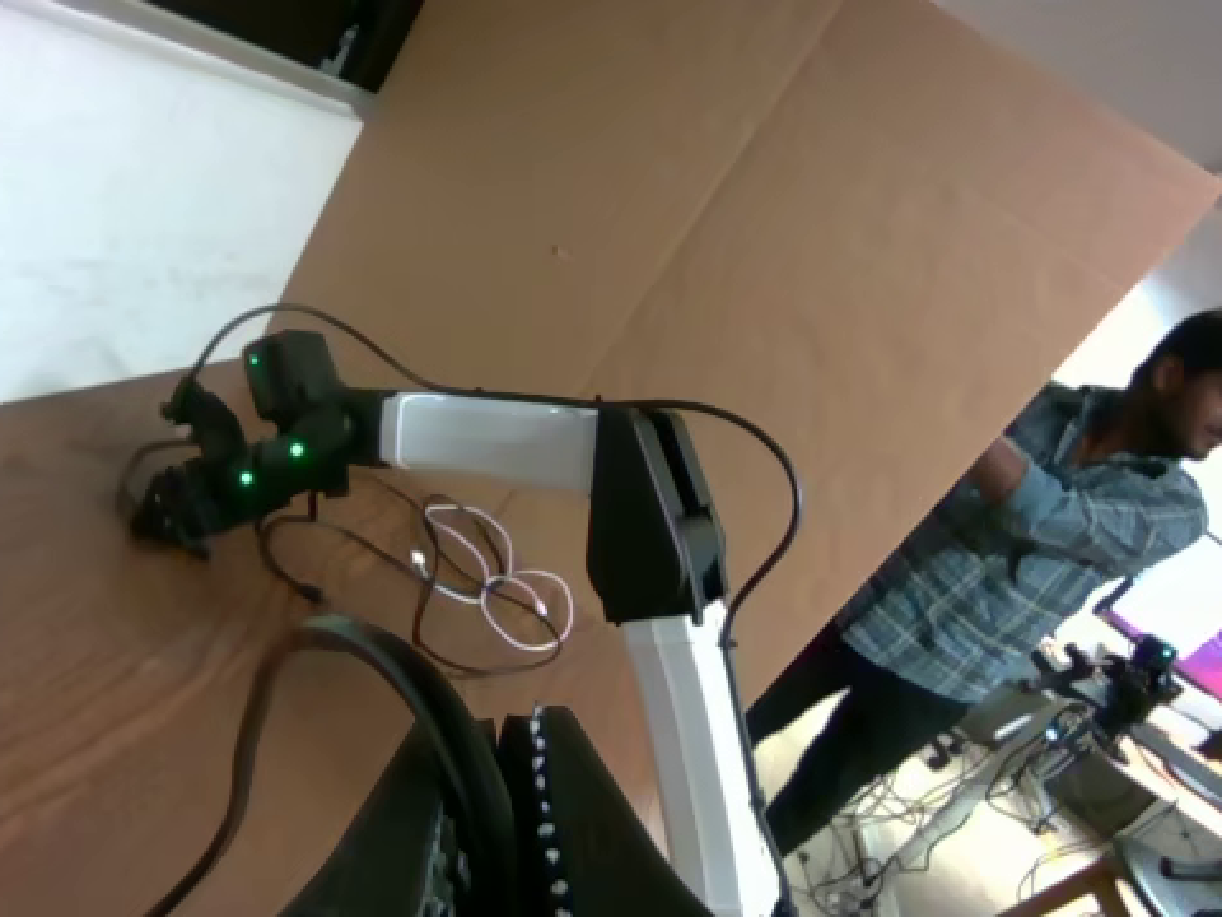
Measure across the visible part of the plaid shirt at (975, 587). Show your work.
Actual size: about 53.6 cm
Edges: (883, 667), (1131, 455)
Apparent size = sqrt((1131 - 883)^2 + (667 - 455)^2) = 326 px
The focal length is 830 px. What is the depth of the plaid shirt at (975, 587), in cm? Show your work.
Distance = focal length * actual size / apparent size = 830 * 53.6 / 326 = 136.5 cm
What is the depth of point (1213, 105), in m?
2.98
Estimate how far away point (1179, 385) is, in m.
1.31
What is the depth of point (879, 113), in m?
0.86
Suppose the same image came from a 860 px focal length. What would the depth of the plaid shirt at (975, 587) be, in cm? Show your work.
Distance = focal length * actual size / apparent size = 860 * 53.6 / 326 = 141.4 cm
